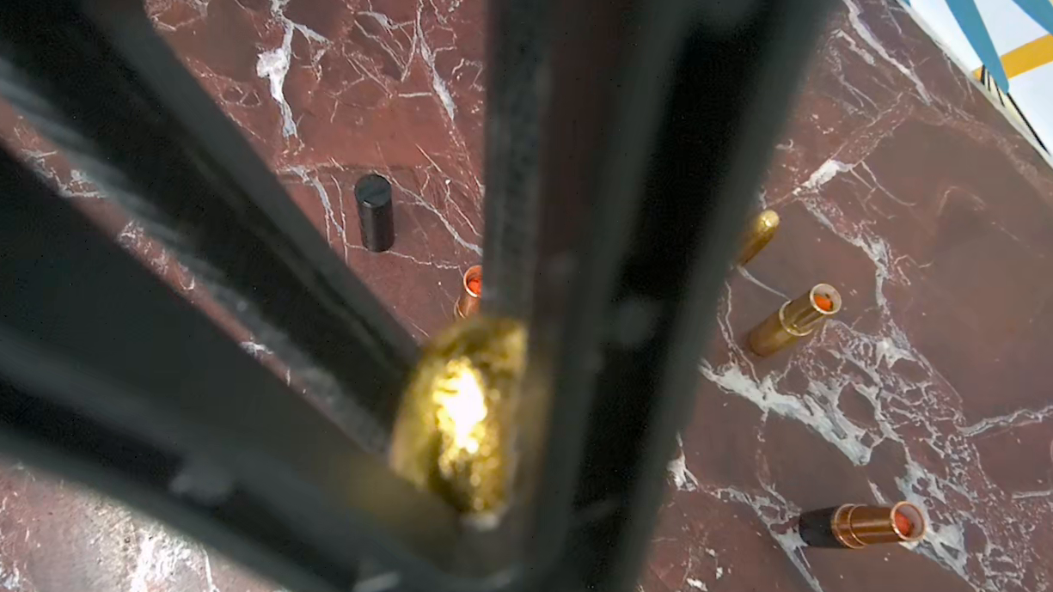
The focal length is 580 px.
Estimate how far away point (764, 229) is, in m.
0.341
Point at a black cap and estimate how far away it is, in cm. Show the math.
Location: (376, 235)
Edges: (372, 173), (376, 251)
Apparent size = sqrt((376 - 372)^2 + (251 - 173)^2) = 78 px
Real size: about 4.4 cm
Depth = focal length * real size / apparent size = 580 * 4.4 / 78 = 32.7 cm
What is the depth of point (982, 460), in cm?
34.3
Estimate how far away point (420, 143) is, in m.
0.377
